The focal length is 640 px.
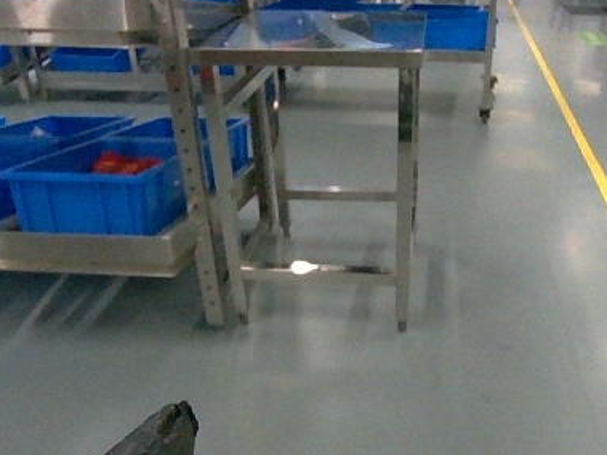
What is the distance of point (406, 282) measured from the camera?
1.748 metres

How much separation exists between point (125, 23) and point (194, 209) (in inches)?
19.38

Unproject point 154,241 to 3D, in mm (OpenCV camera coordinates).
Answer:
(-359, 38, 1634)

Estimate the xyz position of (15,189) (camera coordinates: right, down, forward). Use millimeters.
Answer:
(-688, -85, 1669)

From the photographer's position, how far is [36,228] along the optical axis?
1.701 m

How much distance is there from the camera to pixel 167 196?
5.746 ft

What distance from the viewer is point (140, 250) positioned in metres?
1.651

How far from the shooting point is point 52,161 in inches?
72.52

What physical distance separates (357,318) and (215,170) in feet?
1.964

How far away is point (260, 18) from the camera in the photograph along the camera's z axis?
6.547 feet

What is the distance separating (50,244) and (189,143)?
16.96 inches

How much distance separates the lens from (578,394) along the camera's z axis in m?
1.521

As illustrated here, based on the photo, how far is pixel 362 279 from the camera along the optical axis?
5.830 ft

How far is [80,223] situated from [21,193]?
0.153 meters

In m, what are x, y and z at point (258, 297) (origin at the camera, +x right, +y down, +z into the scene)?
(-0.139, 0.224, 2.055)

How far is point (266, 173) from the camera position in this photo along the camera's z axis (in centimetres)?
231.6
